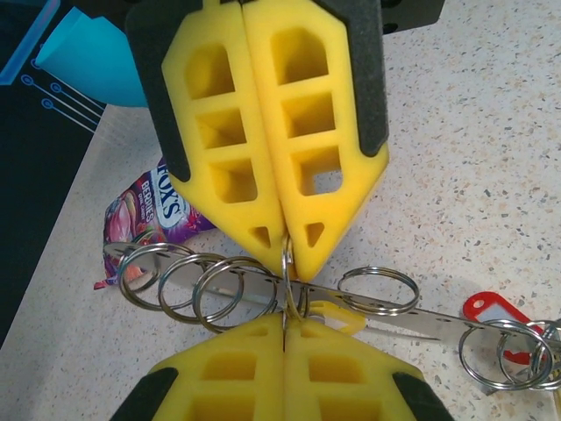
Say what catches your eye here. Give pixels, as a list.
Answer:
- keyring [407, 307]

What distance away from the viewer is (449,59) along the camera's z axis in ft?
0.890

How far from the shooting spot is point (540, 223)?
0.190 meters

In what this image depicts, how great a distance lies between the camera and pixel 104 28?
326 millimetres

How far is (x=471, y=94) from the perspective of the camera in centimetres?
24.7

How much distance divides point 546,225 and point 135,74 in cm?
38.1

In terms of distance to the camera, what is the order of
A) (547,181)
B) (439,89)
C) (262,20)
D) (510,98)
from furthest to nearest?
(439,89) → (510,98) → (547,181) → (262,20)

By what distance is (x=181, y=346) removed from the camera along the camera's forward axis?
0.295 m

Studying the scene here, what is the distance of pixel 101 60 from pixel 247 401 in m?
0.368

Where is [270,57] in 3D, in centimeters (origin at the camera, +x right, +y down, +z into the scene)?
(-0.2, -3.0, 6.7)

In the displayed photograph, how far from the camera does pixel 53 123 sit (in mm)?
581

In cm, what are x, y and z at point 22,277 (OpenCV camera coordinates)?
(-38.9, 10.2, 50.8)

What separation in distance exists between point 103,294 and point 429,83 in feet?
1.309

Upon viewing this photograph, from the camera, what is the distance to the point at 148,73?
7.3 cm

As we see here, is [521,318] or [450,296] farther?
[450,296]

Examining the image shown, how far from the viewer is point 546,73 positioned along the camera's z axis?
22.4cm

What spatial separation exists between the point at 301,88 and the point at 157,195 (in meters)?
0.318
